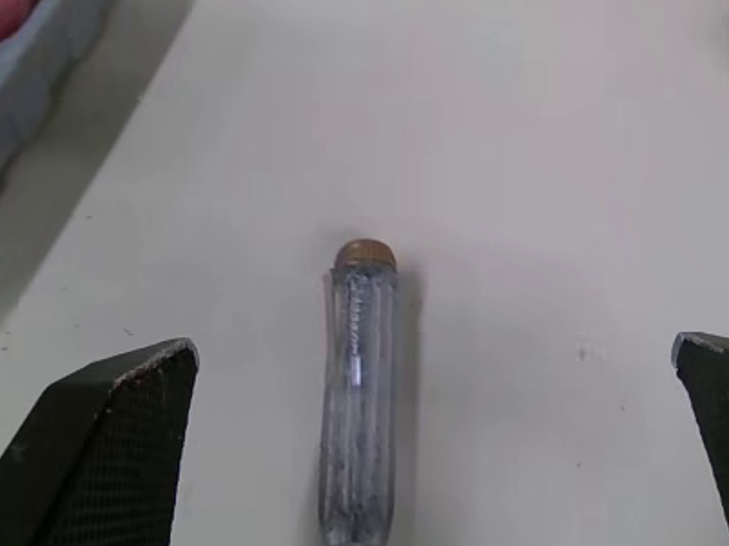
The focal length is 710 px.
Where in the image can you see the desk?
[573,195]

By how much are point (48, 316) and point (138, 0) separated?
3.53 inches

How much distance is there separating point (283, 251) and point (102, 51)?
0.073m

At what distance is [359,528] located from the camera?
12.3 centimetres

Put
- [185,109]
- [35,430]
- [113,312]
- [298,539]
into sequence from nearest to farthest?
[35,430] < [298,539] < [113,312] < [185,109]

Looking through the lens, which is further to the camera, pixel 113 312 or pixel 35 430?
pixel 113 312

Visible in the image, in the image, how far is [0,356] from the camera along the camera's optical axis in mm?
138

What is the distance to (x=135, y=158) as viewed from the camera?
16.2 centimetres

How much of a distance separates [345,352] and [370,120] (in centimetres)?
6.0

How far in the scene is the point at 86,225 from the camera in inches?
6.01

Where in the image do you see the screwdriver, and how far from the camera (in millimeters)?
(354, 414), 133 millimeters

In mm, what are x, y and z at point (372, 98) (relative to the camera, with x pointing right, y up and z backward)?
(2, 42, -172)

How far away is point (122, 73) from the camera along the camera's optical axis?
0.570 feet

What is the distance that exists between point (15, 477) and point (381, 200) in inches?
4.24

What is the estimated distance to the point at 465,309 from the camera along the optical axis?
14.5 centimetres

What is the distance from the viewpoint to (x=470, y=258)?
5.94 inches

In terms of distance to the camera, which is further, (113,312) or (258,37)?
(258,37)

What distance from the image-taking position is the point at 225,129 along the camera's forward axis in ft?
0.546

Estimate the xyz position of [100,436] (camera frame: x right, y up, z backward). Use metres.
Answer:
(-0.026, -0.016, -0.069)
